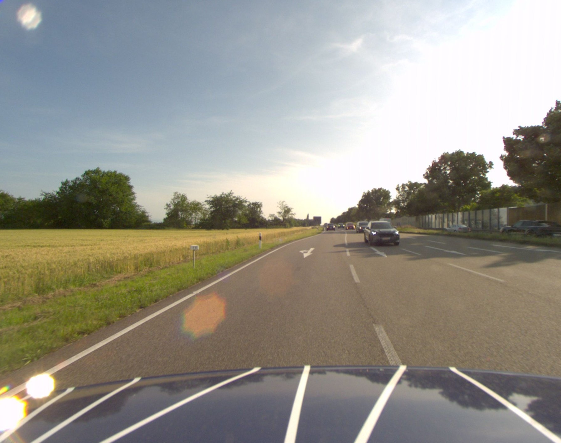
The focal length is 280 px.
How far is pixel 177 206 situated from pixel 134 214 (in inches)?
418

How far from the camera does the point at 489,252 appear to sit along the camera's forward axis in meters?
13.3

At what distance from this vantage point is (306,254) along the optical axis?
47.8 ft

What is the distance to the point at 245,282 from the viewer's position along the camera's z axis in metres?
8.31

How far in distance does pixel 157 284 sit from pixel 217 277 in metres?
1.69

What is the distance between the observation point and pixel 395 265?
10.3 m

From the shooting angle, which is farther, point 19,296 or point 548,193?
point 548,193

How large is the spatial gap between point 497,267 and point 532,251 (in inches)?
268

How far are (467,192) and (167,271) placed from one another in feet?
193

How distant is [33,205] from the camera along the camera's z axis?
260ft

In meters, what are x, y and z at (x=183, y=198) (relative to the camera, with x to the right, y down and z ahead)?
(-26.61, -6.23, 82.71)

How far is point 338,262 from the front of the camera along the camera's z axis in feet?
38.1

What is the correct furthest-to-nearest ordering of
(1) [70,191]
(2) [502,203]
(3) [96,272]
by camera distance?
(1) [70,191], (2) [502,203], (3) [96,272]

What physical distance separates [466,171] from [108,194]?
8000 centimetres

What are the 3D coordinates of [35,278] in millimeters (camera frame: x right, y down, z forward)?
(-5384, 1286, 6880)

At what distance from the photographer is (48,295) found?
6.80m

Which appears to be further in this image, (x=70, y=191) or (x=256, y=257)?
(x=70, y=191)

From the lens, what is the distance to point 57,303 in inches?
265

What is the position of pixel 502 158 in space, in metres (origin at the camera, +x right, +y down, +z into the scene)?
(27.57, -7.76, 32.48)

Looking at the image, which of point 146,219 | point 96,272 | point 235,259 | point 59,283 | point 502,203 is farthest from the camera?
point 146,219

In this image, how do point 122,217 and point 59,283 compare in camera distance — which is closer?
point 59,283

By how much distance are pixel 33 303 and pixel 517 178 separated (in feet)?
138

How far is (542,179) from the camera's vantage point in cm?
2760
